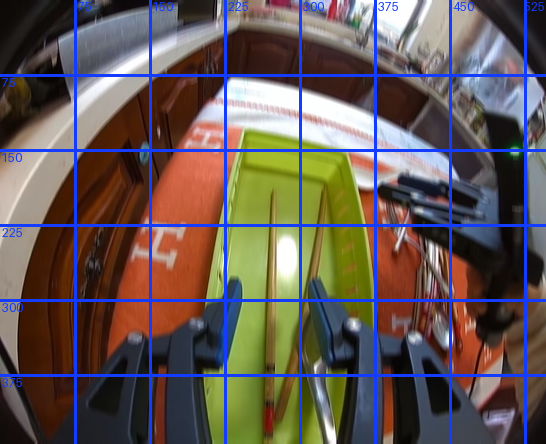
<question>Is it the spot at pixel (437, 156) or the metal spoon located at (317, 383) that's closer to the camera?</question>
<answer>the metal spoon located at (317, 383)</answer>
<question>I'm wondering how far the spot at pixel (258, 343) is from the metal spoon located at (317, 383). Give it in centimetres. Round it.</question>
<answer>6 cm</answer>
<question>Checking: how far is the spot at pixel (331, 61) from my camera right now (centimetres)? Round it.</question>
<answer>75 cm</answer>
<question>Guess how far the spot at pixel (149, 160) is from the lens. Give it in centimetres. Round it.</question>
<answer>33 cm</answer>
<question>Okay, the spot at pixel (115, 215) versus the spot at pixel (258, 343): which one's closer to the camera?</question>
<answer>the spot at pixel (258, 343)</answer>
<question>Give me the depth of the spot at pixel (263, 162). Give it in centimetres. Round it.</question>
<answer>23 cm</answer>
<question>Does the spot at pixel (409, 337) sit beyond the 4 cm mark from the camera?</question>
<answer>yes</answer>
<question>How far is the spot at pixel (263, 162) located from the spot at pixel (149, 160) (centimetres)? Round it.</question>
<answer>25 cm</answer>
